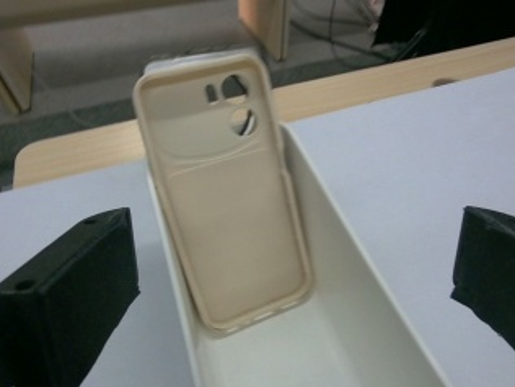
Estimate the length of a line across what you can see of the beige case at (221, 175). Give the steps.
Real size ≈ 17.6 cm
Opposite edges: (193, 60), (257, 319)
Size in pixels = √((257 - 193)² + (319 - 60)²) = 267 px
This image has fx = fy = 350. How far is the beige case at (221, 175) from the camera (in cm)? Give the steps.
Depth = focal length · real size / size in pixels = 350 · 17.6 / 267 = 23.1 cm
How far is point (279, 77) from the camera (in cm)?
167.1
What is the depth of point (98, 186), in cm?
33.2
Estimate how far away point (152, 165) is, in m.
0.214
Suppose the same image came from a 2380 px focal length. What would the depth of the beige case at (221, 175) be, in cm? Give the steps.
Depth = focal length · real size / size in pixels = 2380 · 17.6 / 267 = 156.9 cm
